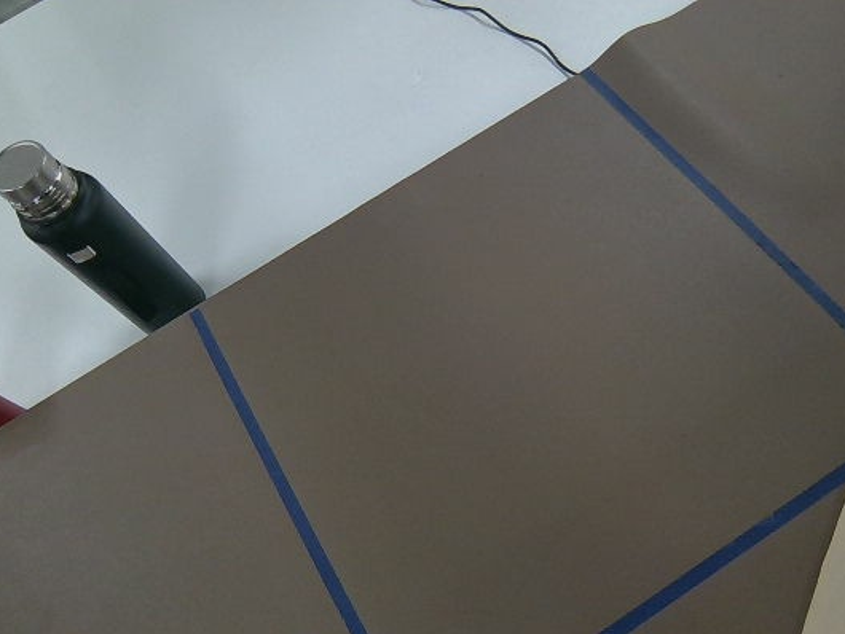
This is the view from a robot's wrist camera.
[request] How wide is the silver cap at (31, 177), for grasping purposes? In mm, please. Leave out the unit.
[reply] 65
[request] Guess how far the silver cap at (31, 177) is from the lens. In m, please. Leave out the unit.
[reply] 0.556
